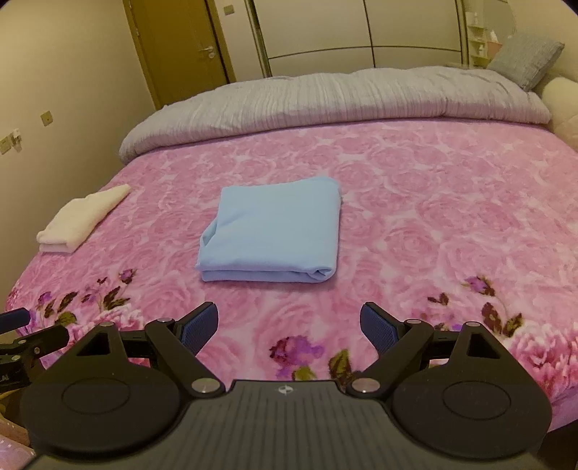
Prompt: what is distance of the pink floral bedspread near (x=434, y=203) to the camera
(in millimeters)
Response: 475 millimeters

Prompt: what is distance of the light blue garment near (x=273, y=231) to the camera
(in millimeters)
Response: 422 millimeters

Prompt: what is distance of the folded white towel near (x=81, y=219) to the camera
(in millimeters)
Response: 636 millimeters

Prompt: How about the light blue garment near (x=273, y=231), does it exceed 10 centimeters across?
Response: yes

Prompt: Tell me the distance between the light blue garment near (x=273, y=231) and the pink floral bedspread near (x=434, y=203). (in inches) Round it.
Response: 13 inches

